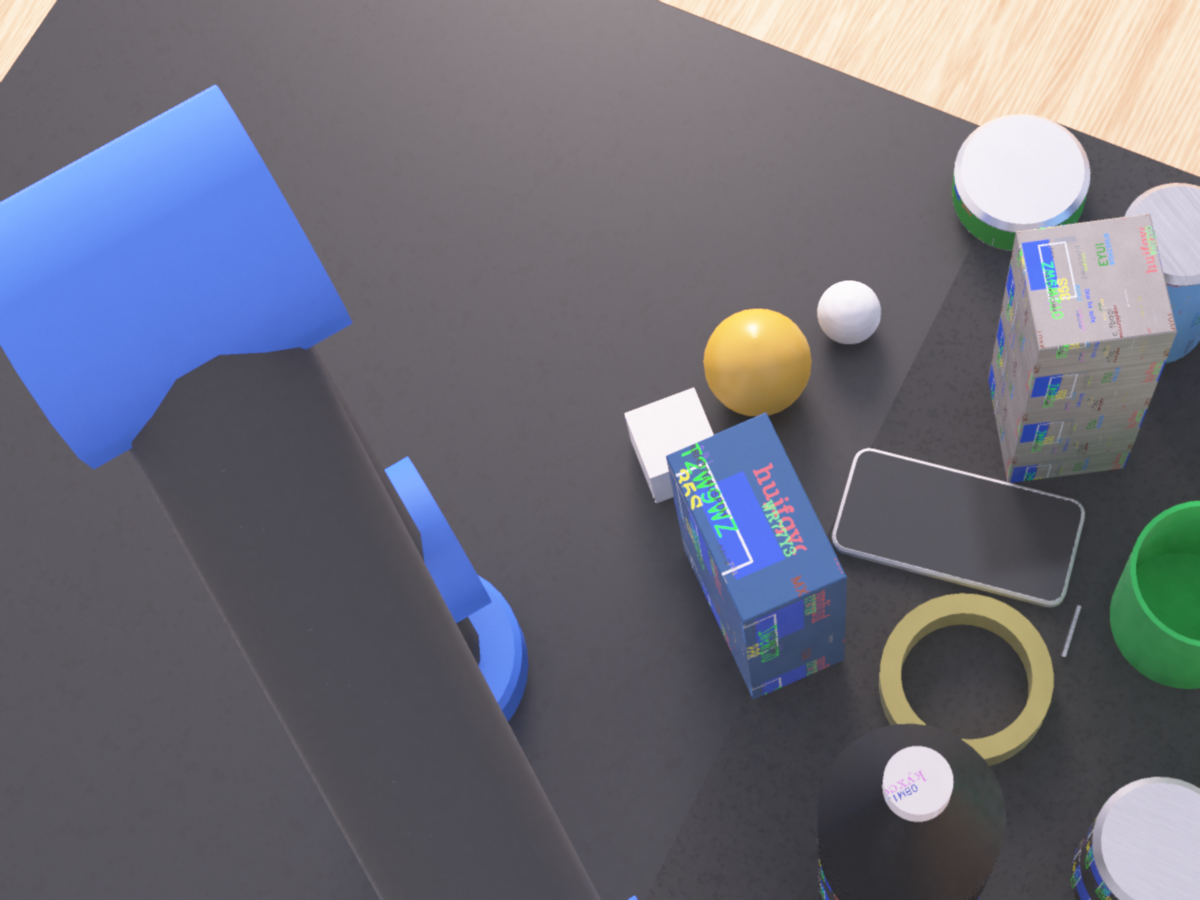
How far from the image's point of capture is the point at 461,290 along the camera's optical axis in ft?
4.42

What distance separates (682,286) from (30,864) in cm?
54.3

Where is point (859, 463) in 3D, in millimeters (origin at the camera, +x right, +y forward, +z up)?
(161, 1265, -8)

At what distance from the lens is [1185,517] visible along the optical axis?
116.6 cm

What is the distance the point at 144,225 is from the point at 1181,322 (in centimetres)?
76.5

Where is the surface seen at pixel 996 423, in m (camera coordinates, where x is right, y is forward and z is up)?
(0.247, 1.273, 0.016)

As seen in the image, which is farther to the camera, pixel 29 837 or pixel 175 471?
pixel 29 837

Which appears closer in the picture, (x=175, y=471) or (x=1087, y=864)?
(x=175, y=471)

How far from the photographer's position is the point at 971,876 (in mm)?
941

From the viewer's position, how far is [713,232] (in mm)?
1343

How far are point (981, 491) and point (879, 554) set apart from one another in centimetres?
7.4

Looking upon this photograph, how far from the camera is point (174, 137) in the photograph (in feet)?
2.08

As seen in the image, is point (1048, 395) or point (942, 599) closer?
point (1048, 395)

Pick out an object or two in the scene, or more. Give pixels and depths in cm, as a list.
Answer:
- box (1079,346): 107.1 cm

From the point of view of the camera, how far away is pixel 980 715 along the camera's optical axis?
1.21 metres

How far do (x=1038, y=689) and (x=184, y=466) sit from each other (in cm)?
67.4

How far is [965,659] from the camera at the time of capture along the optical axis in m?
1.22

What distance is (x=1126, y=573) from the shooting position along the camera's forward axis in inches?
45.54
